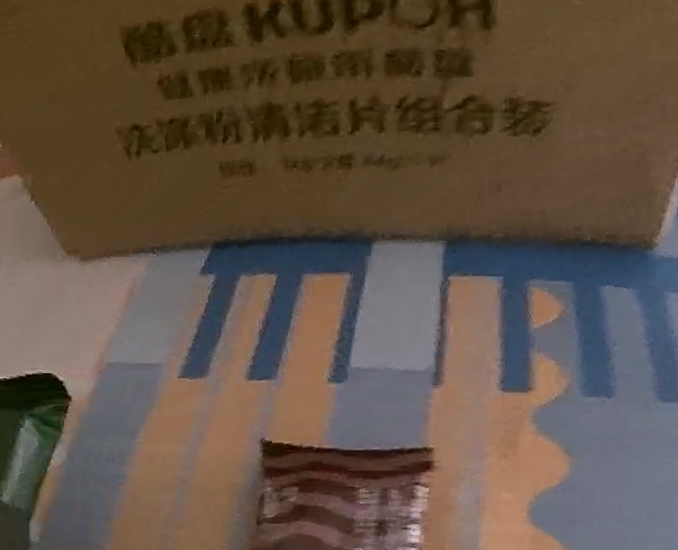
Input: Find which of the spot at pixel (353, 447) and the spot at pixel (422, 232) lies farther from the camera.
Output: the spot at pixel (422, 232)
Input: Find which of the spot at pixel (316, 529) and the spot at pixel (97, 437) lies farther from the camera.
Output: the spot at pixel (97, 437)
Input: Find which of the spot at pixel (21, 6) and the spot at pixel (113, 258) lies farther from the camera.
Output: the spot at pixel (113, 258)
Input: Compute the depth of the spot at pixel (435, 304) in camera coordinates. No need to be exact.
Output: 19 cm
